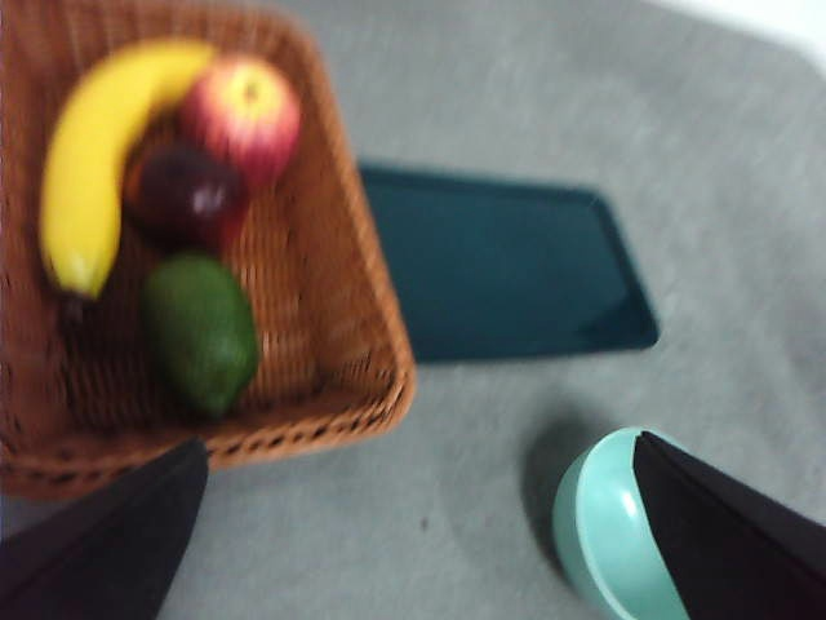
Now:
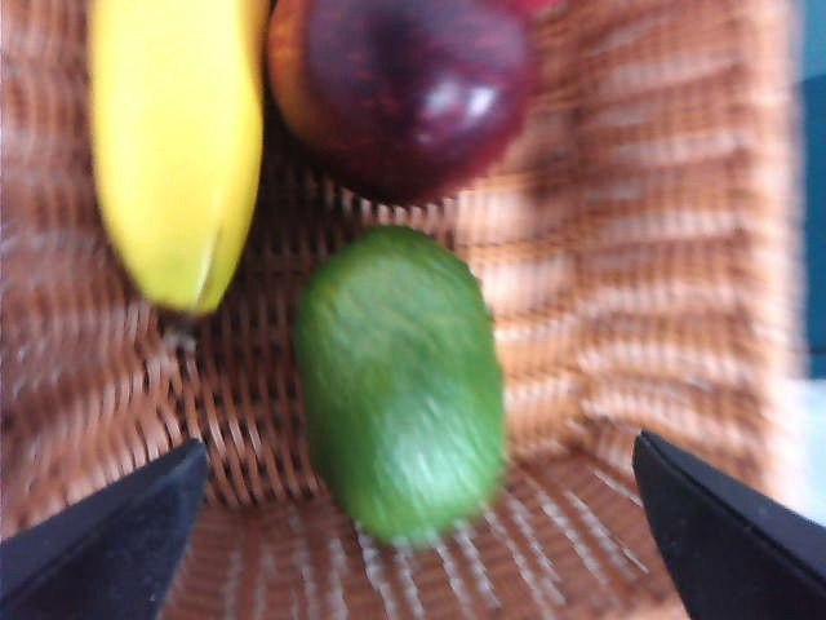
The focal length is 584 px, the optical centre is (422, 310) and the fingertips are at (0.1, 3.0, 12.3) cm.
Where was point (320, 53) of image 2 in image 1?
[147, 179]
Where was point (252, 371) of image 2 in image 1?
[113, 355]
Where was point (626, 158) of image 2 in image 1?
[310, 242]
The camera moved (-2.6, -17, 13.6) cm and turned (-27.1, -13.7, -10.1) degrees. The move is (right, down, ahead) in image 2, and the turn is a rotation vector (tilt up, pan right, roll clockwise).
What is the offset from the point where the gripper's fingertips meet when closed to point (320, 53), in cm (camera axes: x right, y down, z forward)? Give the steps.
Match in image 1: (147, 179)
Lens distortion: small
With the camera's turn undone = (147, 179) rotated by (27.1, 13.7, 10.1) degrees = (313, -194)
Disparity in y = -194 - 53 = -247 px
Pixels from centre = -194 - 310 = -504 px
Depth = (focal length × move down - pixels from centre × move ahead) / disparity = (584 × (-17) - (-504) × 13.6) / (-247) = (-9928 - (-6854.4)) / (-247) = -3073.6 / (-247) = 12.4 cm
Right of the camera = (x - centre x) × depth / focal length = (320 - 422) × 12.4 / 584 = -2.2 cm
Down from the camera = (y - centre y) × depth / focal length = (53 - 310) × 12.4 / 584 = -5.5 cm
Offset = (right, down, depth) - fingertips = (-2.2, -5.5, 12.4) - (0.1, 3.0, 12.3) = (-2.3, -8.5, 0.1) cm
If I closed now, would that point be between the fingertips? no
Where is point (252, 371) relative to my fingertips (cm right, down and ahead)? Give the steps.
Match in image 1: (113, 355)
Lens distortion: small
With the camera's turn undone = (113, 355) rotated by (27.1, 13.7, 10.1) degrees = (277, 30)
Disparity in y = 30 - 371 = -341 px
Pixels from centre = 30 - 310 = -280 px
Depth = (focal length × move down - pixels from centre × move ahead) / disparity = (584 × (-17) - (-280) × 13.6) / (-341) = (-9928 - (-3808)) / (-341) = -6120 / (-341) = 17.9 cm
Right of the camera = (x - centre x) × depth / focal length = (252 - 422) × 17.9 / 584 = -5.2 cm
Down from the camera = (y - centre y) × depth / focal length = (371 - 310) × 17.9 / 584 = 1.9 cm
Offset = (right, down, depth) - fingertips = (-5.2, 1.9, 17.9) - (0.1, 3.0, 12.3) = (-5.3, -1.1, 5.6) cm
If I closed now, would that point be between the fingertips? no
